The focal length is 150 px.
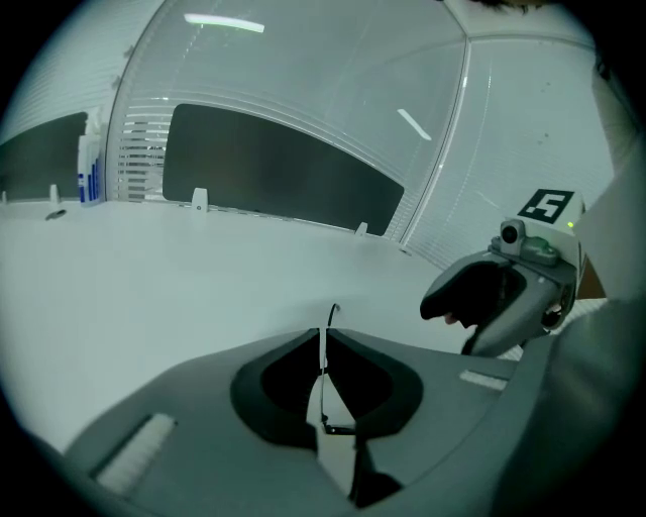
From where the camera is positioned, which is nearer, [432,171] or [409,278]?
[409,278]

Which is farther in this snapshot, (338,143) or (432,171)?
(432,171)

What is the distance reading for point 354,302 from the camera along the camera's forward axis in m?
0.23

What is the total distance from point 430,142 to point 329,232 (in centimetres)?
67.3

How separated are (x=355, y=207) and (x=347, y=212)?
0.04 meters

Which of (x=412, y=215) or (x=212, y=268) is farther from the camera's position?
(x=412, y=215)

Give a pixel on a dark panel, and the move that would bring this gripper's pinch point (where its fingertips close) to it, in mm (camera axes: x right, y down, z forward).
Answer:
(284, 173), offset (-110, -274, 261)

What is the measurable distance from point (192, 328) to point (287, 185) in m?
0.39

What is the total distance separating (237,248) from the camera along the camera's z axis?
0.804 ft

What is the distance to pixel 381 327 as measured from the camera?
19.2 centimetres

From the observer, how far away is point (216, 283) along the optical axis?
0.539 ft

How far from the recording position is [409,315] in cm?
23.7

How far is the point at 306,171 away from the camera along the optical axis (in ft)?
1.28

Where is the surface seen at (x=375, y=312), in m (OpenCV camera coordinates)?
(0.083, 0.088, 0.219)

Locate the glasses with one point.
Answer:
[339,431]

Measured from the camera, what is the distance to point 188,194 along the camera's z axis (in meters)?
0.29

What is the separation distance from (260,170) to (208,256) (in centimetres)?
26.5

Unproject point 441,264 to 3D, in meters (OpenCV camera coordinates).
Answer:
(0.572, 0.041, 0.619)

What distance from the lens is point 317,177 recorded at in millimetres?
412
